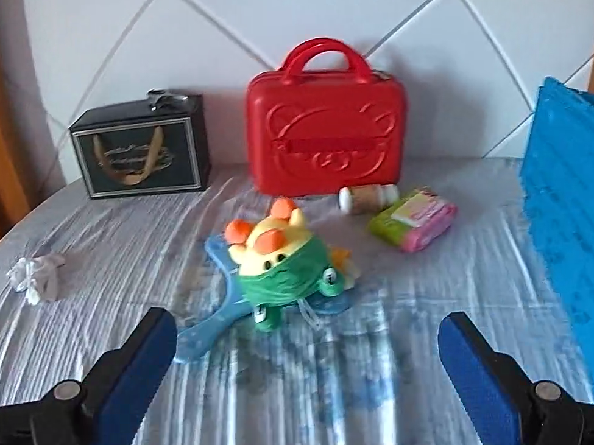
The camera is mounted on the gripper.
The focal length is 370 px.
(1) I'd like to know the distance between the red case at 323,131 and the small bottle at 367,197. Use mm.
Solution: roughly 140 mm
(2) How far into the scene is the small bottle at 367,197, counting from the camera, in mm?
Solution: 656 mm, roughly.
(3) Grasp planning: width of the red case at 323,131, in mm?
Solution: Just about 276 mm.
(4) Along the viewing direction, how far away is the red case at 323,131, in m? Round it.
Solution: 0.63 m or so.
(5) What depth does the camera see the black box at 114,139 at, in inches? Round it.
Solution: Approximately 26 in.
